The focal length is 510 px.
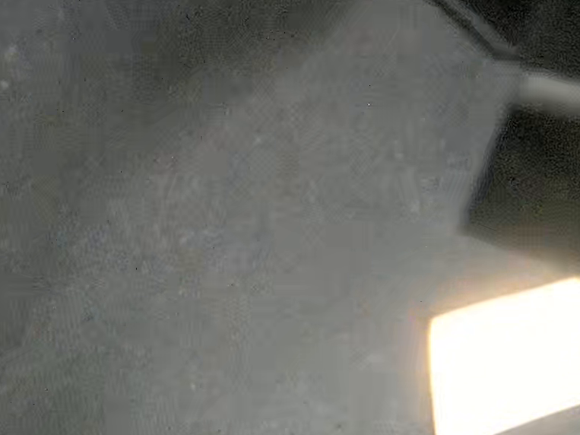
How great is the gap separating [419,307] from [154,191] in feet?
0.217

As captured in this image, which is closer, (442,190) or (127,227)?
(127,227)

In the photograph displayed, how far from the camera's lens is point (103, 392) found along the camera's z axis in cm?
8.8

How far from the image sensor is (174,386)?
0.096 m

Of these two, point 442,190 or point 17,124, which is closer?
point 17,124

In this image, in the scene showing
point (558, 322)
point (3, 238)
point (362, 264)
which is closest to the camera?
point (3, 238)

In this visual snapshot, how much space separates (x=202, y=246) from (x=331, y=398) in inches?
1.71

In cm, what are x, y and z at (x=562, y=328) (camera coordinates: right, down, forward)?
(6.2, 2.6, 15.1)

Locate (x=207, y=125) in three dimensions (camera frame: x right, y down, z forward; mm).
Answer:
(-16, -16, 98)

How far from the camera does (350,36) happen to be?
115 mm

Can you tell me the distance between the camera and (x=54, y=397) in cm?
8.2

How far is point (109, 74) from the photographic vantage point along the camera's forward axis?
8.8cm

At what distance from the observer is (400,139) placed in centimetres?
12.4

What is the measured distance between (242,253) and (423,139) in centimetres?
4.8

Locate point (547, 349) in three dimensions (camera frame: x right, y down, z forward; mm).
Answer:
(58, 31, 149)

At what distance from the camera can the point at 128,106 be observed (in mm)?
90

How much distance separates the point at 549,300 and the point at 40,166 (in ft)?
0.407

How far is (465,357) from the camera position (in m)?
0.135

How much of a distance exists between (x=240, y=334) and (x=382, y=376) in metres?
0.036

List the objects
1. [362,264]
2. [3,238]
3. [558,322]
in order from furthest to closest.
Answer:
[558,322], [362,264], [3,238]

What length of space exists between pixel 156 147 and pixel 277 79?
0.028m

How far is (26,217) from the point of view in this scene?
0.080 meters
